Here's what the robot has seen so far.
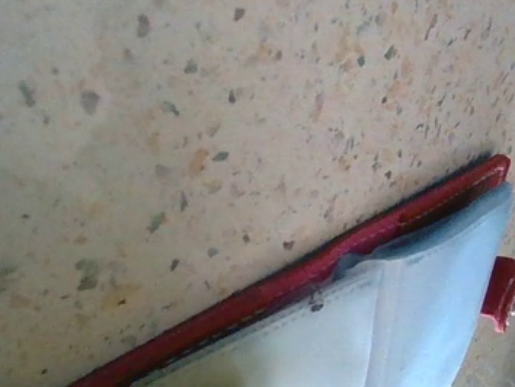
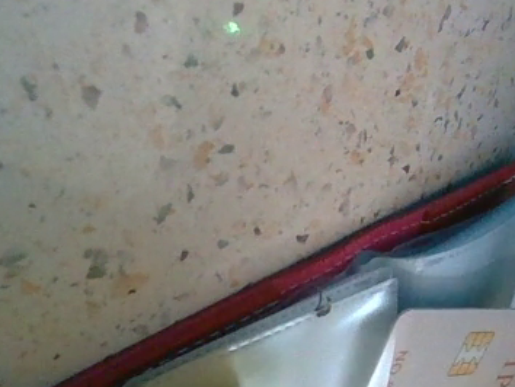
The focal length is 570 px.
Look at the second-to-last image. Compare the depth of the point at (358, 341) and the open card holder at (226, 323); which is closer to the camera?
The open card holder at (226, 323).

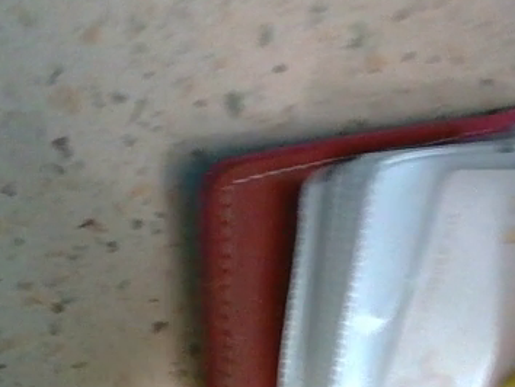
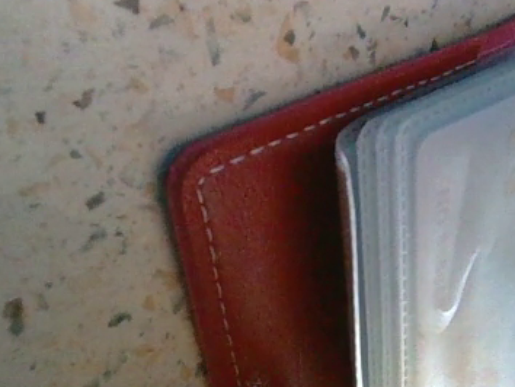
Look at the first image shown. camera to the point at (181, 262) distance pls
Approximately 7.8 cm.

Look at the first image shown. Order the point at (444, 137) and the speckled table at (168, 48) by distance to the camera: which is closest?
The speckled table at (168, 48).

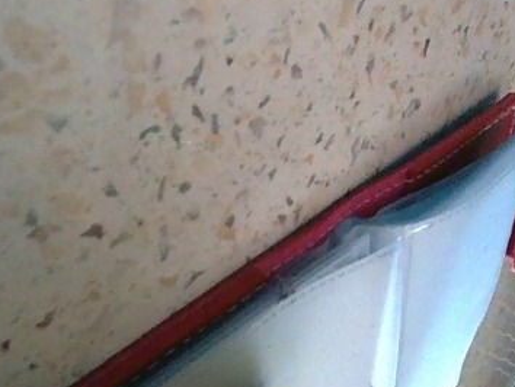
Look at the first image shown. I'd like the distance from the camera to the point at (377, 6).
Approximately 9.1 cm.

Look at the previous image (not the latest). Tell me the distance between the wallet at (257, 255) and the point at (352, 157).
Approximately 1.8 cm.

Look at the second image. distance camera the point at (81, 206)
Approximately 6.5 cm.

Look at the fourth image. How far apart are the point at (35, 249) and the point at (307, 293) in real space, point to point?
Approximately 4.1 cm.

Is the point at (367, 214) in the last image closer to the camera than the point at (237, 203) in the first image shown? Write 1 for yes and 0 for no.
0

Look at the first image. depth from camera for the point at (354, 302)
Approximately 10.2 cm.

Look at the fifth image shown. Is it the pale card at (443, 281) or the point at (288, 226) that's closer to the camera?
The point at (288, 226).

